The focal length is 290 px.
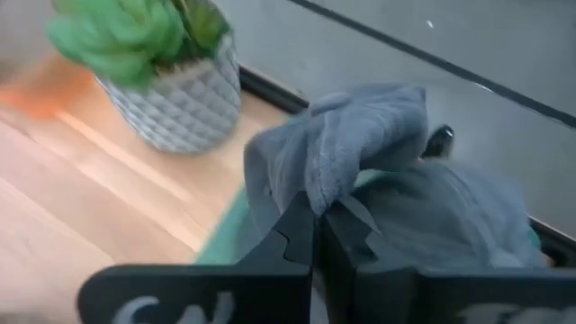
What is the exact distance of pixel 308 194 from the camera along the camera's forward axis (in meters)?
0.099

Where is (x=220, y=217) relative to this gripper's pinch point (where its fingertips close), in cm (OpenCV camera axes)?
(-8.1, 4.1, 20.2)

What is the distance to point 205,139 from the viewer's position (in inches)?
12.51

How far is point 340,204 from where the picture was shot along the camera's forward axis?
92 millimetres

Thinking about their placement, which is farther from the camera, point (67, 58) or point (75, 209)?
point (75, 209)

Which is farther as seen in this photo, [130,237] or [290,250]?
[130,237]

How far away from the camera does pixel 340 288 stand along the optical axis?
0.235 ft

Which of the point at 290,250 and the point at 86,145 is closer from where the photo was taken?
the point at 290,250

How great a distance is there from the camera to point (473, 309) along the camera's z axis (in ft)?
0.119

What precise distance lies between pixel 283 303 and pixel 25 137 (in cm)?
43.8

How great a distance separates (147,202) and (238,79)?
0.164 m

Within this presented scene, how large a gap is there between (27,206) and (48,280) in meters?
0.086

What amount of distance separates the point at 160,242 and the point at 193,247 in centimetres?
3.3

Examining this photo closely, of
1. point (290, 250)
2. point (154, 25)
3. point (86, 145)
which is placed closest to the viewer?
point (290, 250)

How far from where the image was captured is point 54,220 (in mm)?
301

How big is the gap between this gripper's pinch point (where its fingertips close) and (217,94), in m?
0.200

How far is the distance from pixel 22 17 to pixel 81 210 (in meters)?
0.243

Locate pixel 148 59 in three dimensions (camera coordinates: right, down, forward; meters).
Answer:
(-0.104, -0.077, 0.220)

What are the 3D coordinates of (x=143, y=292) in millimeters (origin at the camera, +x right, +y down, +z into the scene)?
(-17, 16, 35)

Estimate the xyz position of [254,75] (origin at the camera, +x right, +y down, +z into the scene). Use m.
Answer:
(-0.043, -0.113, 0.385)

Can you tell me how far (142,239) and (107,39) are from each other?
0.190 meters

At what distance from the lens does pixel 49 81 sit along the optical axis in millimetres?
329

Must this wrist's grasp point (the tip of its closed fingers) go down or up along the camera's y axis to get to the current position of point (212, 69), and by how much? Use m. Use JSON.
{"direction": "up", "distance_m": 0.096}

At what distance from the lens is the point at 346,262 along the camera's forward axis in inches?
2.57

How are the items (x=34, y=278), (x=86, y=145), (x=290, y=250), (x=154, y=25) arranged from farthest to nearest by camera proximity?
(x=86, y=145)
(x=34, y=278)
(x=154, y=25)
(x=290, y=250)

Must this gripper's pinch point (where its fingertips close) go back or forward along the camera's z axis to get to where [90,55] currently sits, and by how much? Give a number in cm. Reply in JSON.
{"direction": "forward", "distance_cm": 10.7}

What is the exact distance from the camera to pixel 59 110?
359 millimetres
